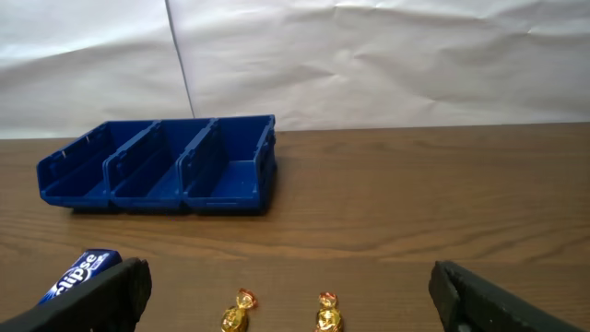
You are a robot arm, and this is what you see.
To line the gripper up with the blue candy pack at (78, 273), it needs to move 8.4in left.
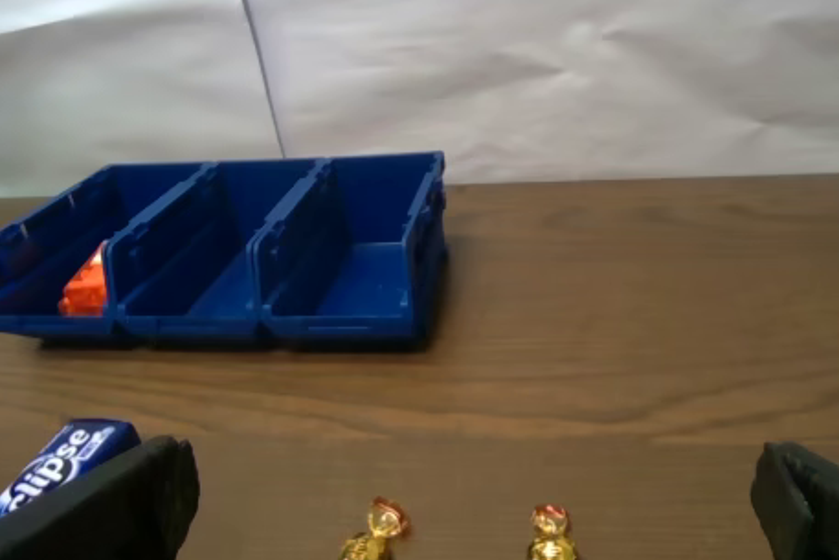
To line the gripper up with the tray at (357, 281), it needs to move 4.1in left.
